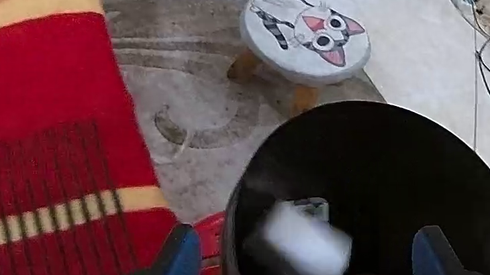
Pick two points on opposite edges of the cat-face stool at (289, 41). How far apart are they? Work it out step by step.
Actual size ~ 25.1 cm
Edges: (240, 15), (355, 77)
Size in pixels = sqrt((355 - 240)**2 + (77 - 15)**2) = 131 px
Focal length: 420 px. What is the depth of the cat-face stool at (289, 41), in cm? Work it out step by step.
Distance = focal length * actual size / size in pixels = 420 * 25.1 / 131 = 80.5 cm
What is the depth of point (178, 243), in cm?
10.4
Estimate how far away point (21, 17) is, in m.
0.212
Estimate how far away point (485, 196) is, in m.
0.282
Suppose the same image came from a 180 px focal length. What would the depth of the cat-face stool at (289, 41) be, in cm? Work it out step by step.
Distance = focal length * actual size / size in pixels = 180 * 25.1 / 131 = 34.5 cm
